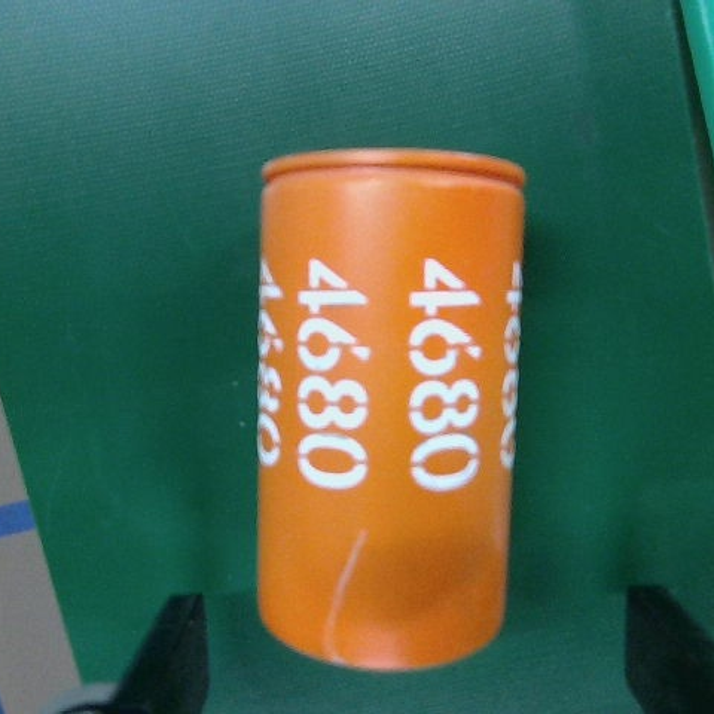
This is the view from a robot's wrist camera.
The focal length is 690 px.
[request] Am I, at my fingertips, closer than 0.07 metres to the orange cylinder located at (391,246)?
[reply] Nope
